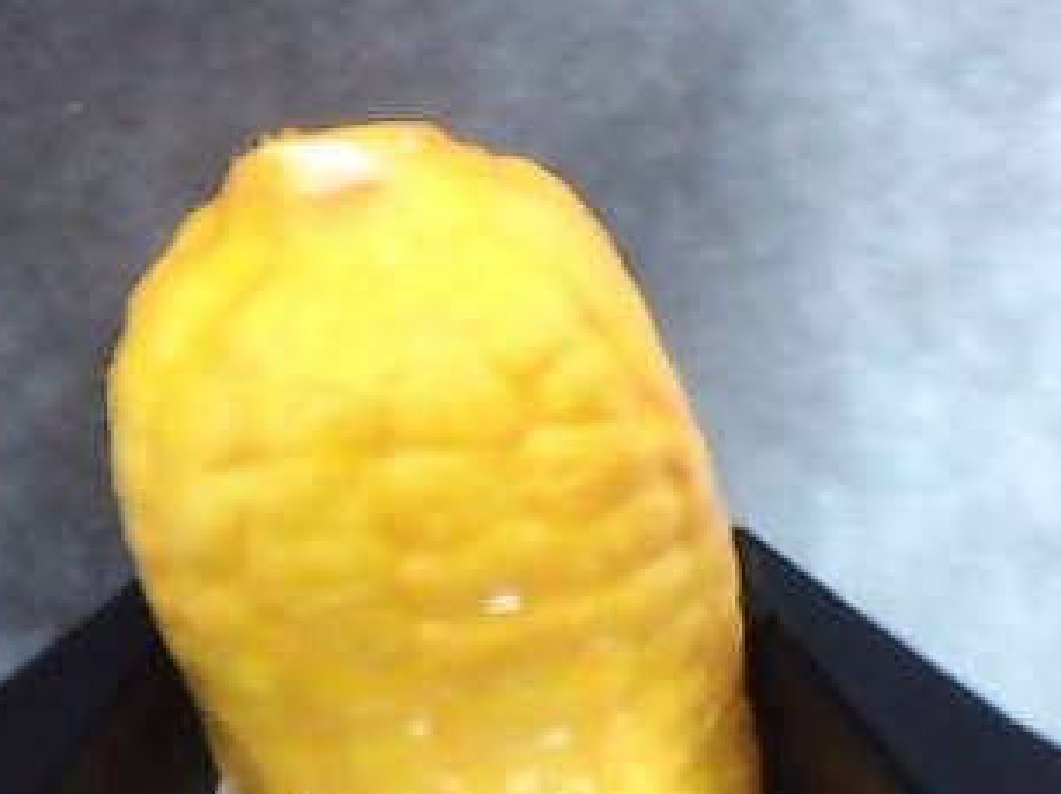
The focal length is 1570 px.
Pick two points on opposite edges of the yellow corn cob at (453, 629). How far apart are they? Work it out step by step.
True span ≈ 3.9 cm
Endpoints: (188, 672), (736, 585)
Span in the image = √((736 − 188)² + (672 − 585)²) = 555 px
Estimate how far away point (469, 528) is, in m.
0.101
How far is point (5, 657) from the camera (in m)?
0.106
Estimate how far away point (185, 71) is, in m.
0.130
